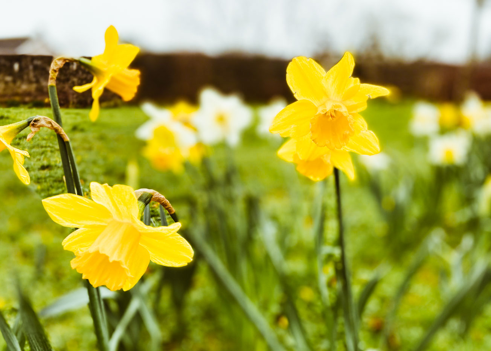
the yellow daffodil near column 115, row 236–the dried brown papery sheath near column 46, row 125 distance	3.2 in
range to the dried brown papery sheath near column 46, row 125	10.6 in
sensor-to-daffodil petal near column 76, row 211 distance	10.1 in
